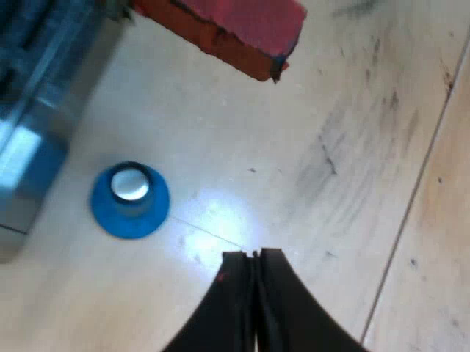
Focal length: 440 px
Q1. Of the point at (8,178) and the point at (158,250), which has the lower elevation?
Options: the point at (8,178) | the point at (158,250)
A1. the point at (158,250)

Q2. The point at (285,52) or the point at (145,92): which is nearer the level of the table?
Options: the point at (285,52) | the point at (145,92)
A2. the point at (145,92)

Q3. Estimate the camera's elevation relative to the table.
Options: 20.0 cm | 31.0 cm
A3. 31.0 cm

